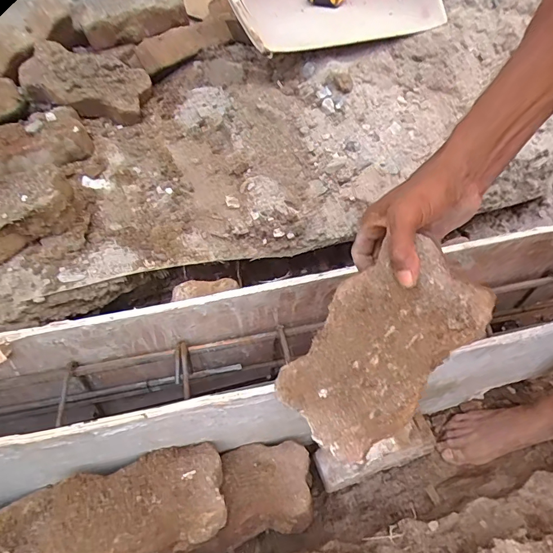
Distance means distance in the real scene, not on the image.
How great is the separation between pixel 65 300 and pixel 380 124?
23.96 inches

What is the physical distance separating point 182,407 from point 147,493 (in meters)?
0.130

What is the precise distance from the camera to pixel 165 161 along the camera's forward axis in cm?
74.0

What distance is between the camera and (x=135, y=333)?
0.587m

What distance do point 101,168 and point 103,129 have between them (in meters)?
0.112

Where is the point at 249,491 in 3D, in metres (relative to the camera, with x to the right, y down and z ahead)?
(-0.039, 0.304, 0.584)

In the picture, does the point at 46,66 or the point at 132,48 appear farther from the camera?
the point at 132,48

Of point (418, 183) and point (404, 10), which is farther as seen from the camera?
point (404, 10)

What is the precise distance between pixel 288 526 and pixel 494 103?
56.9 centimetres

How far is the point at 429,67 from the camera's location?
79.1 centimetres

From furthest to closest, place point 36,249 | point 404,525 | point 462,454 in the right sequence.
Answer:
point 462,454 > point 36,249 > point 404,525

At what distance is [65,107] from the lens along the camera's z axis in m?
0.767

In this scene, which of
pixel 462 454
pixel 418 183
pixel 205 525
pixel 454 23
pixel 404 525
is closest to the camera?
pixel 418 183

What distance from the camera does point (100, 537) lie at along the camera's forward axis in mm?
474

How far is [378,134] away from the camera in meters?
0.727

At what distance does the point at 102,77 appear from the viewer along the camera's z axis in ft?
2.538

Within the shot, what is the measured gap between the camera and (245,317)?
61.9cm

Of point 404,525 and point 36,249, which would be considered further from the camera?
point 36,249

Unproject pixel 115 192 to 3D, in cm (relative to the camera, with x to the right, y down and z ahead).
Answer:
(-27.7, -14.4, 71.1)

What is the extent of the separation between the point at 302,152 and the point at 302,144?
0.052 ft

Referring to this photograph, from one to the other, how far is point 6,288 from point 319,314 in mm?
471

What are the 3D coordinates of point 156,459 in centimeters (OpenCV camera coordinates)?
(-16.2, 24.7, 55.7)

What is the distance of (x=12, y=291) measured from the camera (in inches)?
24.08
